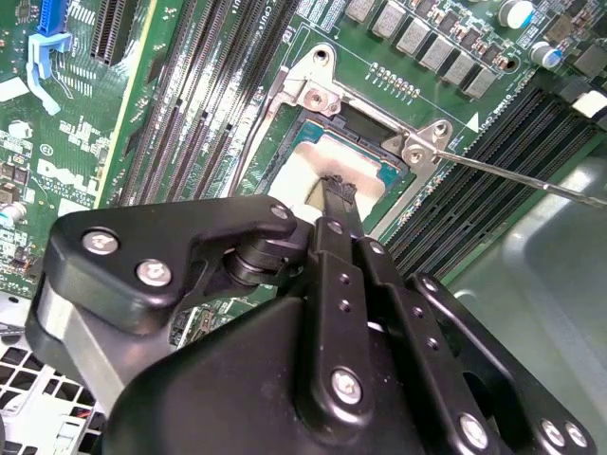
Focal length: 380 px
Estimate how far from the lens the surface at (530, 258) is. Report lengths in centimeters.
Approximately 17.0 centimeters.

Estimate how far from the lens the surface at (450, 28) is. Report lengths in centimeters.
Approximately 12.8 centimeters.

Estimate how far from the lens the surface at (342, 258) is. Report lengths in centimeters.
Approximately 10.8 centimeters.

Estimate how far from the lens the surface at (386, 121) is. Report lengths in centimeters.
Approximately 14.2 centimeters.

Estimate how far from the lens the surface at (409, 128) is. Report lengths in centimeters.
Approximately 14.8 centimeters.

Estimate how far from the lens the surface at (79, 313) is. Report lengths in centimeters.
Approximately 6.8 centimeters.

